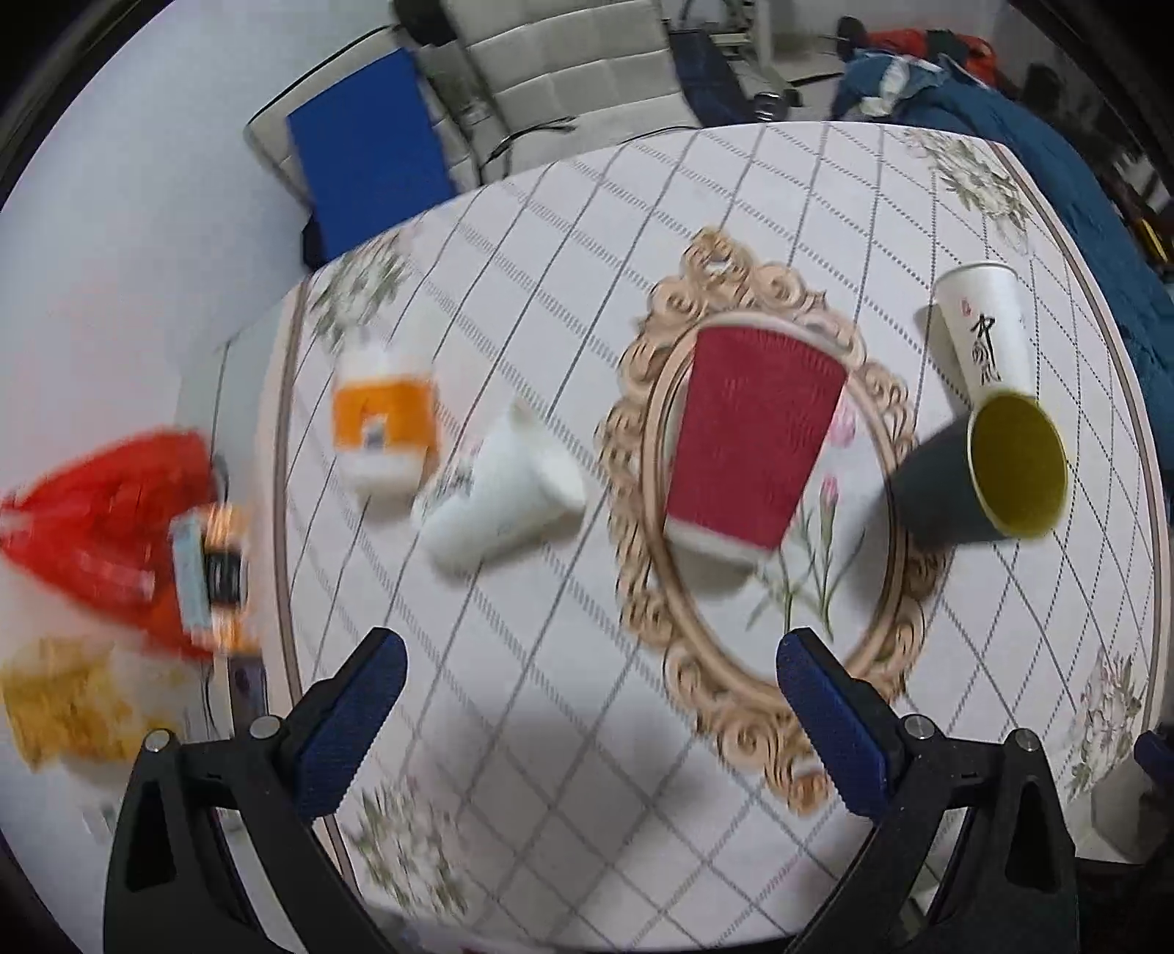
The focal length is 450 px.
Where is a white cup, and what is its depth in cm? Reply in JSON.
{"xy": [475, 511], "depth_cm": 24.7}
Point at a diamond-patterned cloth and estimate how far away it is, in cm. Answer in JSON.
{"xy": [605, 826], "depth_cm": 25.5}
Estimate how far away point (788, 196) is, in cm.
28.9
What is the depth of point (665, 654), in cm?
26.7
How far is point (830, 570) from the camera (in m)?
0.249
